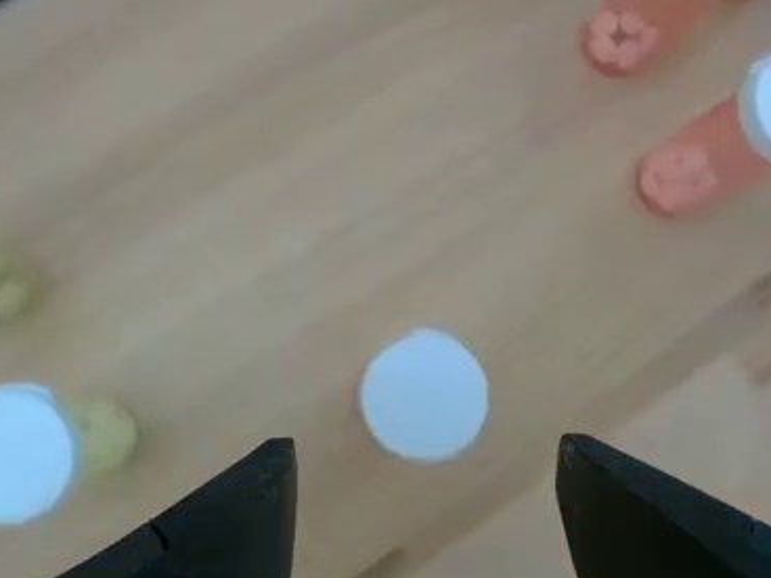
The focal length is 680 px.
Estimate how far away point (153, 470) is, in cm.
19.1
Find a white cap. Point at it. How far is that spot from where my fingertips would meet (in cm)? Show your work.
Where the fingertips would meet: at (428, 468), depth ≈ 11.0 cm
White cap: at (424, 394), depth ≈ 13.6 cm
Ahead = object depth - fingertip depth = 13.6 - 11.0 = 2.6 cm
Right of the fingertips ≈ 0.2 cm
Down from the fingertips ≈ -1.0 cm
Total distance = sqrt(ahead^2 + right^2 + down^2) = sqrt(2.6^2 + 0.2^2 + (-1.0)^2) = 2.8 cm
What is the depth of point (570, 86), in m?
0.21
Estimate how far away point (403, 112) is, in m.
0.20
